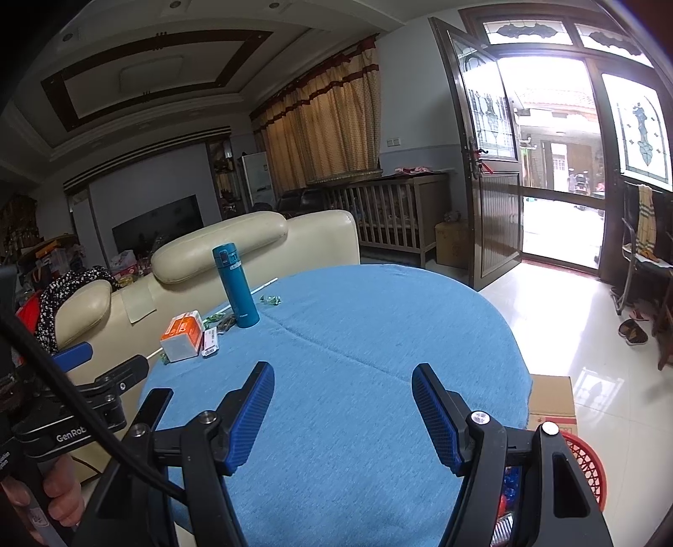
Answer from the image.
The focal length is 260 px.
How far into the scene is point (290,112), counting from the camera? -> ~3.25m.
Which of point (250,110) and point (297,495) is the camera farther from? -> Point (250,110).
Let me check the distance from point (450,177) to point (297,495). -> ~2.71m.
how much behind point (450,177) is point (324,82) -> ~0.34m.
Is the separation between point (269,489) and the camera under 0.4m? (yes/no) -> Yes.
